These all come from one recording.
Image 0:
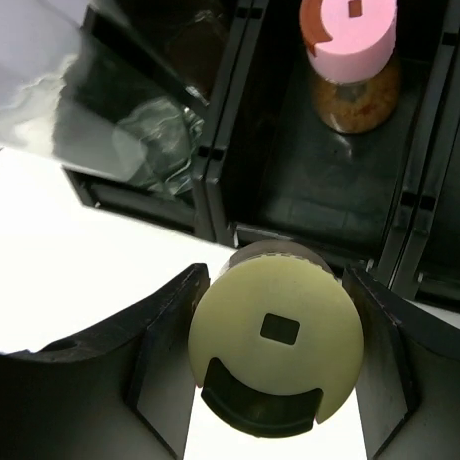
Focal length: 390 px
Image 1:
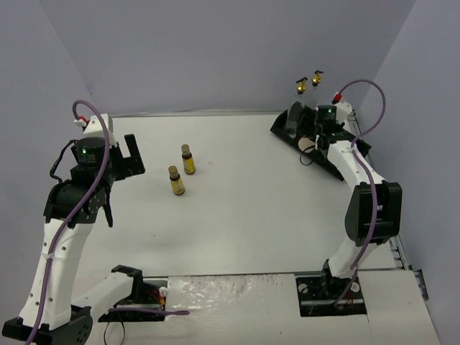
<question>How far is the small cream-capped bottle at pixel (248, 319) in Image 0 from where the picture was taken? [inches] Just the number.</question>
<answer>4.0</answer>
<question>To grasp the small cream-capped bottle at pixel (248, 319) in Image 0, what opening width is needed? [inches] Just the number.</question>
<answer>1.8</answer>
